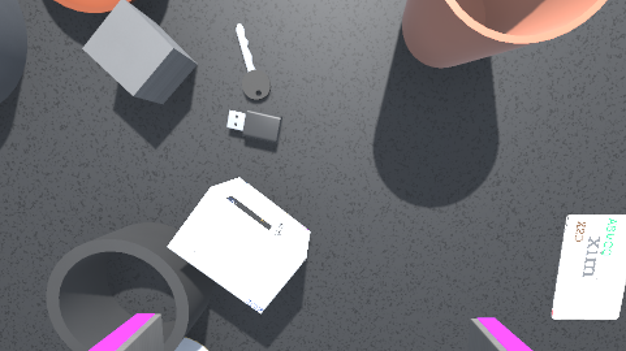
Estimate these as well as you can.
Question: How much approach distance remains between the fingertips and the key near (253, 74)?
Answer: 13.3 cm

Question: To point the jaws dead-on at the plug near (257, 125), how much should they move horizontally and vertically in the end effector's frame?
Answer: left 4.4 cm / up 8.6 cm

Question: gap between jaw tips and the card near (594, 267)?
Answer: 25.6 cm

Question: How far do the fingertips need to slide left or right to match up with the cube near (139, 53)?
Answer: left 10.6 cm

